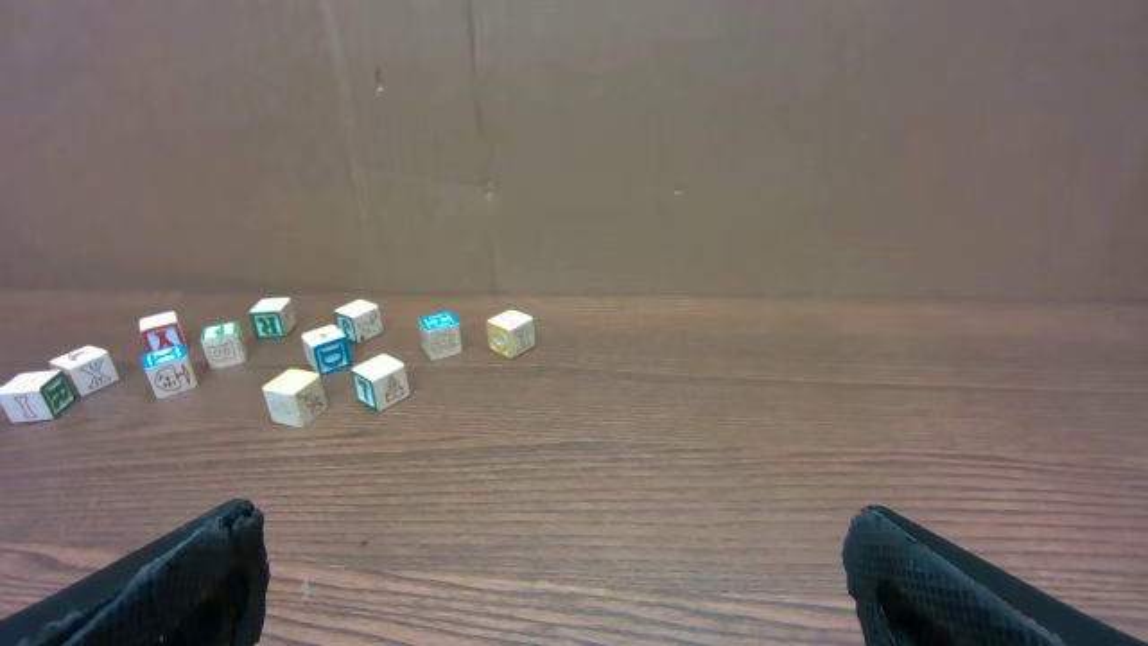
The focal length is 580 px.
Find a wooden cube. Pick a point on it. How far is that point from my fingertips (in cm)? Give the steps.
Where the fingertips would meet: pixel (567, 534), depth ≈ 9.5 cm
Wooden cube: pixel (293, 393), depth ≈ 42.8 cm
Ahead = object depth - fingertip depth = 42.8 - 9.5 = 33.3 cm
Right of the fingertips ≈ -20.3 cm
Down from the fingertips ≈ 1.9 cm
Straight-line distance = √(ahead² + right² + down²) = √(33.3² + (-20.3)² + 1.9²) = 39.0 cm
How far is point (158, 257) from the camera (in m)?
0.707
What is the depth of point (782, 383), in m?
0.469
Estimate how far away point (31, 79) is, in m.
0.635
